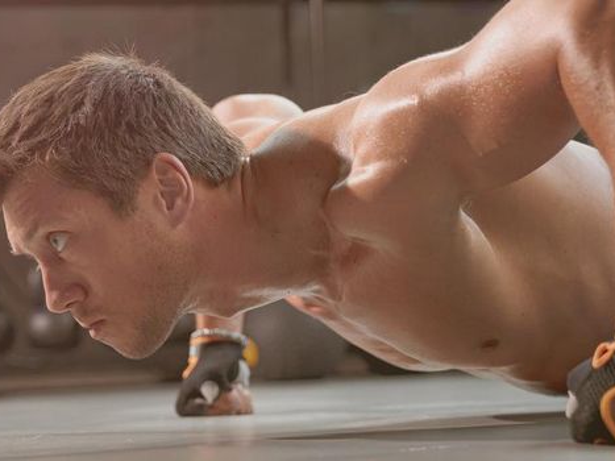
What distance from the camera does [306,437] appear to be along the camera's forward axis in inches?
69.9

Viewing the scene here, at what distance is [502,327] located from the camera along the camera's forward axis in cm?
165

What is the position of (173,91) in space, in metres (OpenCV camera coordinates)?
(-0.14, -0.14, 1.51)

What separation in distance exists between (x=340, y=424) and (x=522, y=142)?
790 mm

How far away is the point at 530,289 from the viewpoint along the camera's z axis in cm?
166

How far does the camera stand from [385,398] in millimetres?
2776

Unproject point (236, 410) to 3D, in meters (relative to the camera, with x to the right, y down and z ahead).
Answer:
(-0.11, 0.28, 2.33)

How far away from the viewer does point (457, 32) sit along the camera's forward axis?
5.17 metres

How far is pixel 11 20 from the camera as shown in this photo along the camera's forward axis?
503 cm

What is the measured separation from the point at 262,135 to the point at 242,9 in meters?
3.33

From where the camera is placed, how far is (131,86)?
1489 millimetres

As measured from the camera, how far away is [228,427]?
6.60 ft

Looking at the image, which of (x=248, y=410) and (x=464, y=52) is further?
(x=248, y=410)

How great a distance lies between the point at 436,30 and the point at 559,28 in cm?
391

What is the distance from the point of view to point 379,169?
4.60ft

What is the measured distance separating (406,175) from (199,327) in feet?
3.18

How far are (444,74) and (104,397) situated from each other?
2.21 metres

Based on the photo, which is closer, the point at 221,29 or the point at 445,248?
the point at 445,248

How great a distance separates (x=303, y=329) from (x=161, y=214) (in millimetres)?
2281

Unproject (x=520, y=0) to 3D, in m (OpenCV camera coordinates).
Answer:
(0.20, -0.21, 1.37)

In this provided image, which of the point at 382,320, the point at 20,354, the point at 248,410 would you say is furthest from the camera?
the point at 20,354

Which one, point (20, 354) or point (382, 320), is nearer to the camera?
point (382, 320)

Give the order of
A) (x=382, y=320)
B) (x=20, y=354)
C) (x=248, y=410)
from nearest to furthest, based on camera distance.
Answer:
1. (x=382, y=320)
2. (x=248, y=410)
3. (x=20, y=354)
